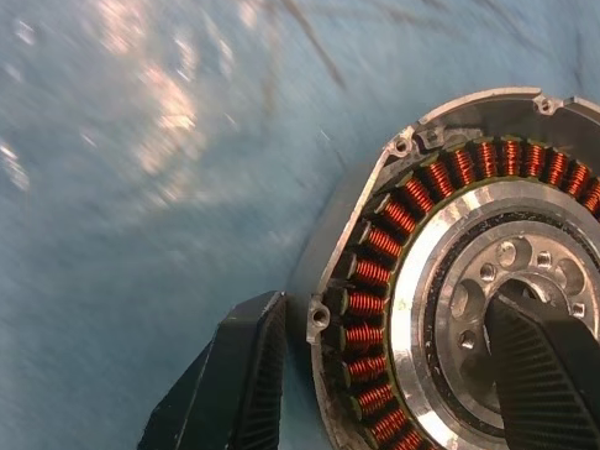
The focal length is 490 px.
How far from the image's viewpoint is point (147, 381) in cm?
10.2

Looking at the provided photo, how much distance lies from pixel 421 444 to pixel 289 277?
0.046 meters

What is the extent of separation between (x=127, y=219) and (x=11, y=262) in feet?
0.075

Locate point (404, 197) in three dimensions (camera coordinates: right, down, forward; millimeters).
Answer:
(22, -6, 99)

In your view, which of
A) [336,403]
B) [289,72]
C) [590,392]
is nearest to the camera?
[590,392]

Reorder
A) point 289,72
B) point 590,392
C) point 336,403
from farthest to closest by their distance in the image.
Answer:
point 289,72, point 336,403, point 590,392

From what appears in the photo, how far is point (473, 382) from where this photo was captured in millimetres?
99

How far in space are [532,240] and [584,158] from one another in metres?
0.031

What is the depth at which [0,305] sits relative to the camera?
0.096 m

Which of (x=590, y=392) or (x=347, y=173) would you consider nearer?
(x=590, y=392)

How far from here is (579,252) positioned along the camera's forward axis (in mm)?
106

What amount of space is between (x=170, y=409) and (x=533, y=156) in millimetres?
90

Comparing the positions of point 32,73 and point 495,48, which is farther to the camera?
point 495,48

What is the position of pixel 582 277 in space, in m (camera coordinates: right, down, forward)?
(0.064, 0.012, 0.106)

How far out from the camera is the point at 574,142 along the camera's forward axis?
0.376 ft

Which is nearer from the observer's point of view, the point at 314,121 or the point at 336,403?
the point at 336,403

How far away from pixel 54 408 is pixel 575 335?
9.7 centimetres

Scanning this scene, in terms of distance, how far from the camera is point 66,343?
0.098 metres

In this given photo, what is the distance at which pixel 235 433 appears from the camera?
2.46 inches

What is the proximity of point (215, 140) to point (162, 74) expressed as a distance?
0.058 feet

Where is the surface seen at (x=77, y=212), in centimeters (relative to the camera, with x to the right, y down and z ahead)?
(-4.5, -0.2, 10.2)

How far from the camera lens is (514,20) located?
140mm

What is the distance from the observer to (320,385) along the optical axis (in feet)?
0.310
